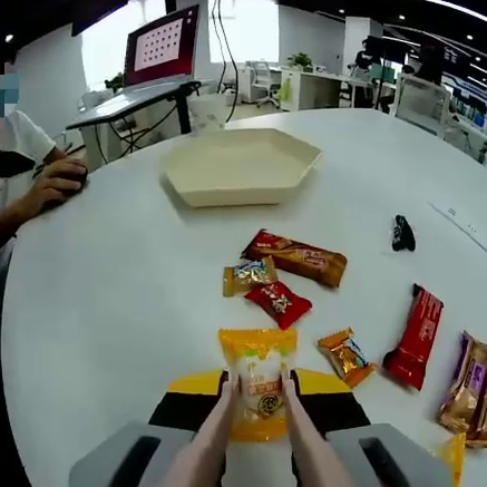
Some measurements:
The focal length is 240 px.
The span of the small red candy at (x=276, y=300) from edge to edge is 2 cm.
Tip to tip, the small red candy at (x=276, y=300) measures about 4 cm.
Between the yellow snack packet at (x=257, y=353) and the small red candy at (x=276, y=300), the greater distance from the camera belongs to the small red candy.
